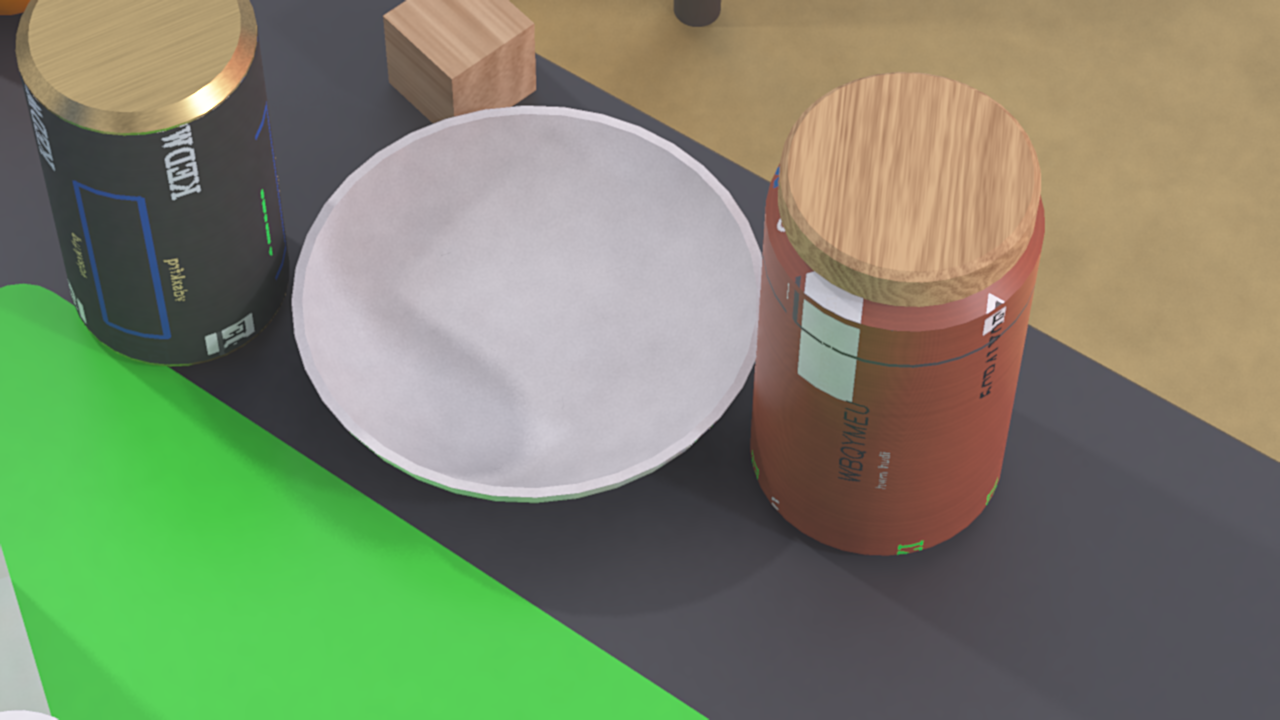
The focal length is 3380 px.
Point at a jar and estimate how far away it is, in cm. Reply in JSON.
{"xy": [893, 311], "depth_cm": 87.2}
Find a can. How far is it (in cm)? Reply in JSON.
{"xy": [158, 170], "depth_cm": 92.4}
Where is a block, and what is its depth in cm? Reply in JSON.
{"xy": [460, 55], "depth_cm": 103.4}
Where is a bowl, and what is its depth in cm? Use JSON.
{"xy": [529, 303], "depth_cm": 101.9}
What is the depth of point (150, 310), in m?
0.98
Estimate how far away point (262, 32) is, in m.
1.08
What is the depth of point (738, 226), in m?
1.00
